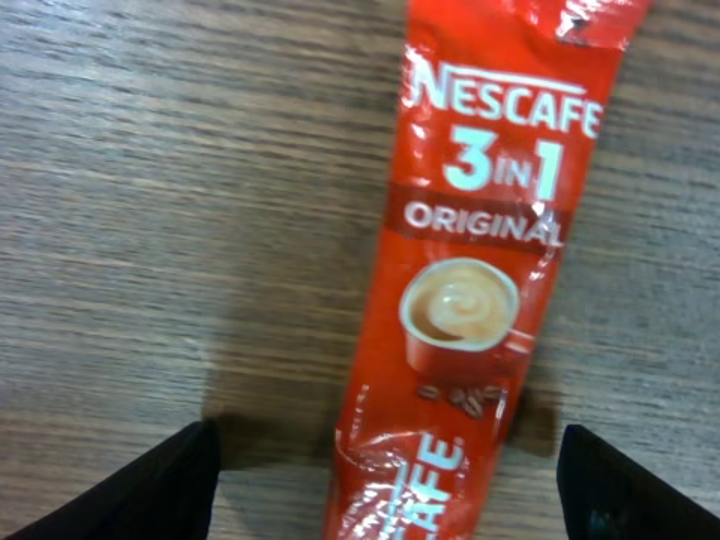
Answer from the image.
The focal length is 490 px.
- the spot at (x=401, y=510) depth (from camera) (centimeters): 9.2
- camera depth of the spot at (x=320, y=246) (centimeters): 8.7
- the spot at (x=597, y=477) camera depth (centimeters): 7.5
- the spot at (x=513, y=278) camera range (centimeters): 7.8
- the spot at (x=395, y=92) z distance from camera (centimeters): 7.9
